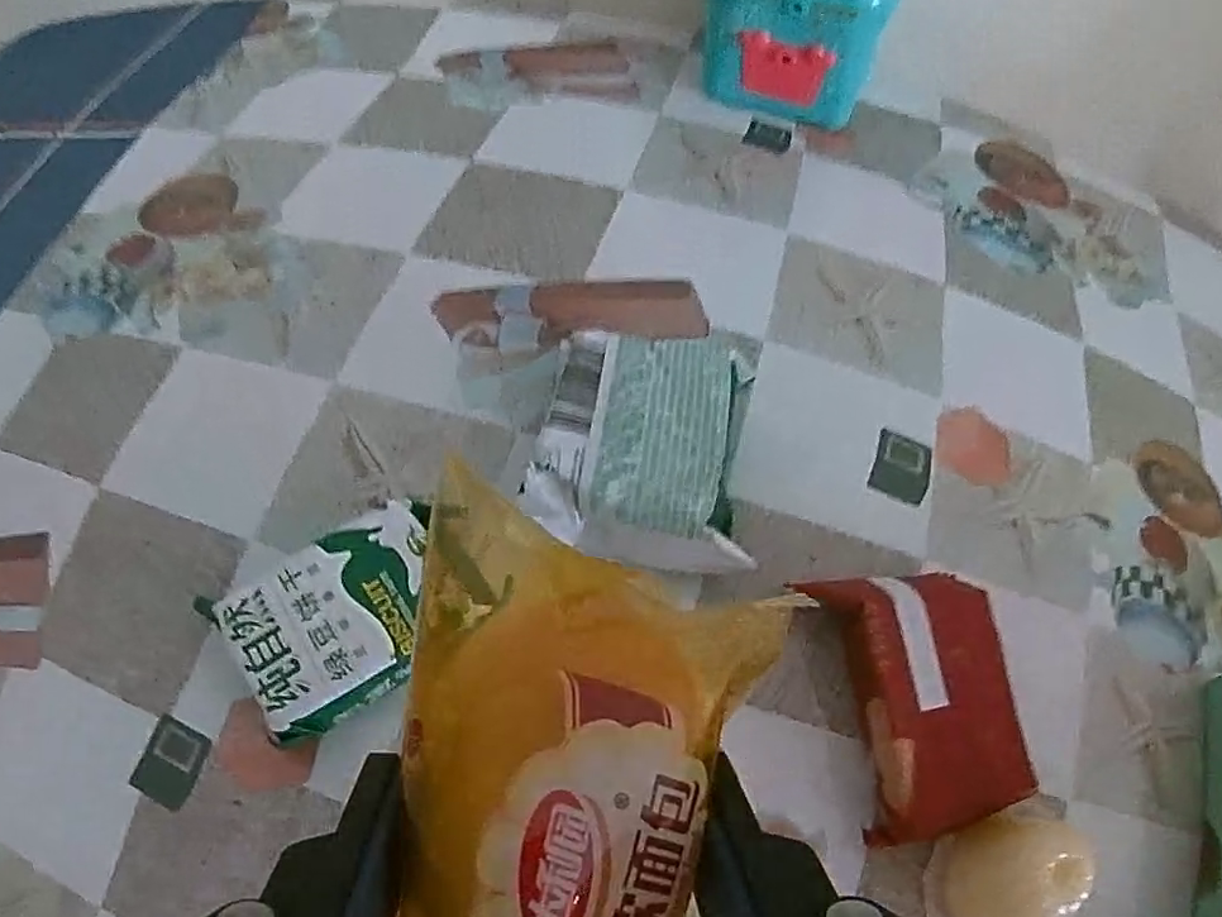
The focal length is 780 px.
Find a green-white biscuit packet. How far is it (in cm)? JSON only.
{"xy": [329, 641], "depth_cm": 19.2}
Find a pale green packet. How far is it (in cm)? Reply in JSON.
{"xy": [658, 439], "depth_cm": 20.9}
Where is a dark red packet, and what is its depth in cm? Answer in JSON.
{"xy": [936, 707], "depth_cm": 18.1}
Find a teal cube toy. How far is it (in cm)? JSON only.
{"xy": [797, 15], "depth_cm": 24.3}
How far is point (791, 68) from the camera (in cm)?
27.3
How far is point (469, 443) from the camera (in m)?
0.241
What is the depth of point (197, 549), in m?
0.230
